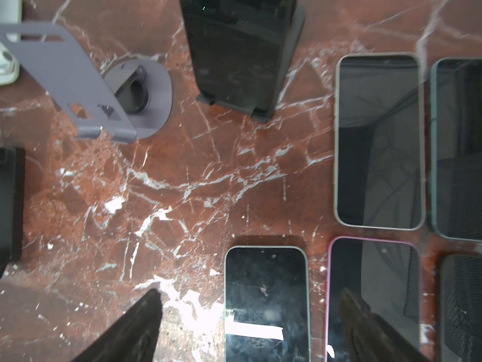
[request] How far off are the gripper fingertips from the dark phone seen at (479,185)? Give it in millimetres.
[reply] 211 millimetres
